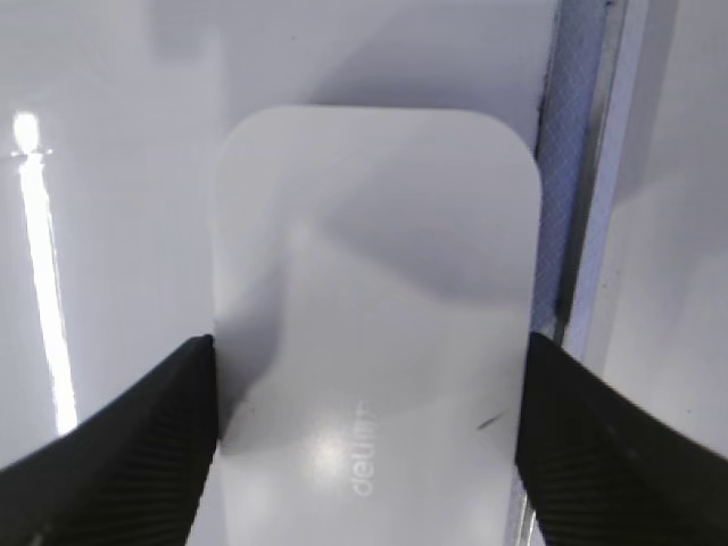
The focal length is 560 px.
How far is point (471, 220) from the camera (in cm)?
10.2
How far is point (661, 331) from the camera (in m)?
0.138
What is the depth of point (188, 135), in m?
0.124
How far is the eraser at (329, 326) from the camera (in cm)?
10.7
